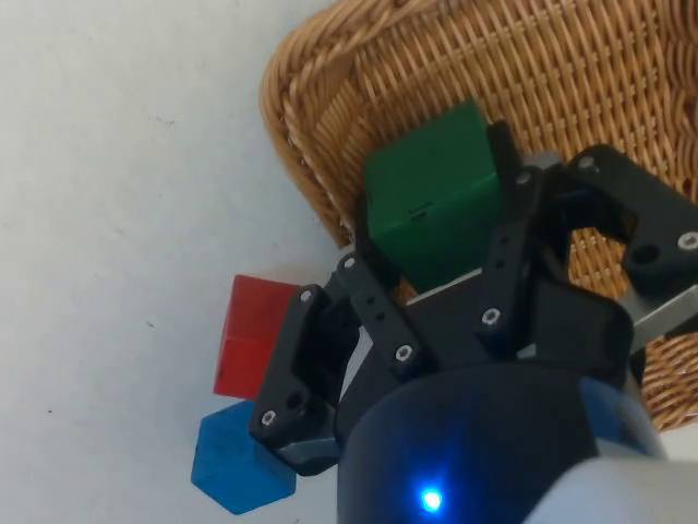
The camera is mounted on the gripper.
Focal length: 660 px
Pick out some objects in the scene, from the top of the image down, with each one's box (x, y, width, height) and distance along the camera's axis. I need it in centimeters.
brown wicker basket: [261, 0, 437, 429], 29.5 cm
red block: [214, 275, 85, 126], 36.5 cm
blue cube: [191, 402, 106, 113], 41.9 cm

